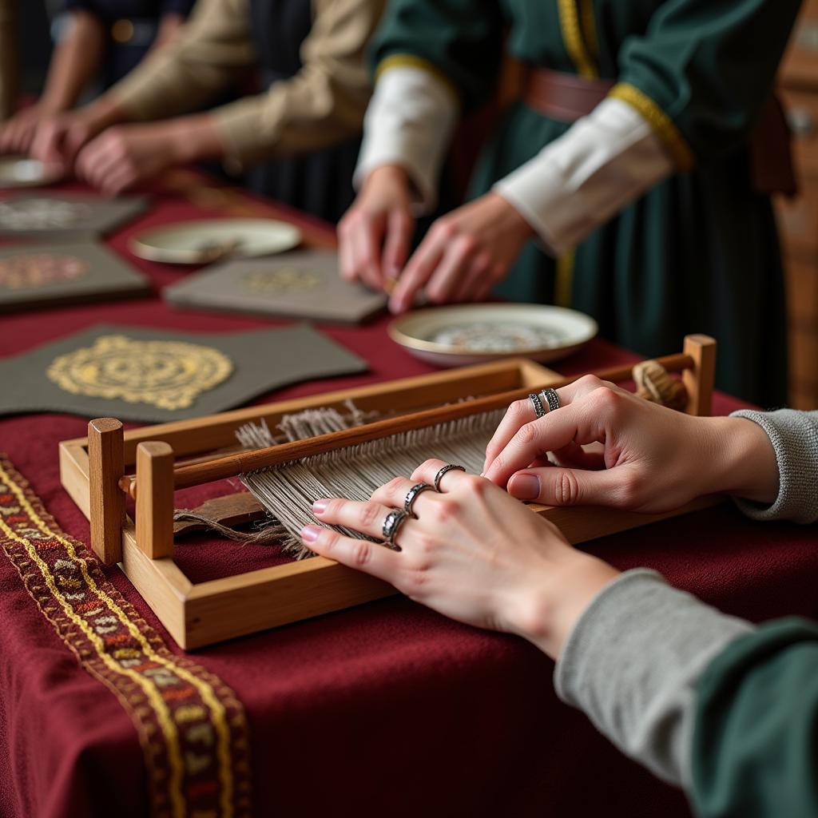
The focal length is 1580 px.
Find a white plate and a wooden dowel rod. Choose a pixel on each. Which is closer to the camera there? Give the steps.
White plate: at (492, 333), depth ~ 149.0 cm
Wooden dowel rod: at (373, 430), depth ~ 113.9 cm
Depths: 113.9 < 149.0
Closer to the camera: wooden dowel rod
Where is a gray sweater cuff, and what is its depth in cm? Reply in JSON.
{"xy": [644, 667], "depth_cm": 93.7}
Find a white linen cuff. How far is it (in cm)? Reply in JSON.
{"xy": [586, 175], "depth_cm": 161.7}
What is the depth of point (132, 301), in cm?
166.1
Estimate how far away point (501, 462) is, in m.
1.11
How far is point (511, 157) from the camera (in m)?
1.96
